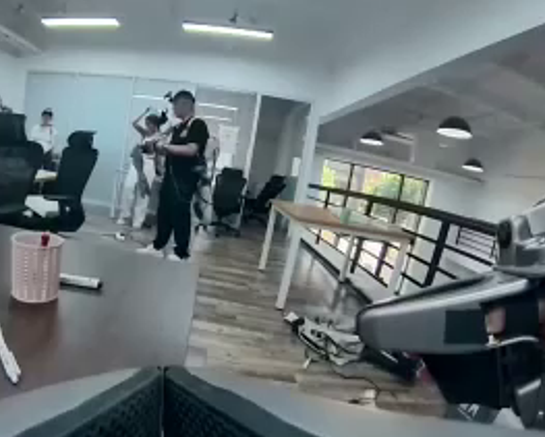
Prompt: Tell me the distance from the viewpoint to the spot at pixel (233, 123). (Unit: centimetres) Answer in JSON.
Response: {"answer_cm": 527.0}

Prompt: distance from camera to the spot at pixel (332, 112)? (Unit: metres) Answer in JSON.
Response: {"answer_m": 5.043}

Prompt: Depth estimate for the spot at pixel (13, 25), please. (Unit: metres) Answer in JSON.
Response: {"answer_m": 3.383}

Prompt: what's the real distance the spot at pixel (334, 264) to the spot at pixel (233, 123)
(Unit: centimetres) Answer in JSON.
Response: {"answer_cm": 285.4}

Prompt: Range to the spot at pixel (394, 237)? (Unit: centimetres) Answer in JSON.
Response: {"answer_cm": 254.8}

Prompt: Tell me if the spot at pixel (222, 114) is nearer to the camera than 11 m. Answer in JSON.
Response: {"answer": true}

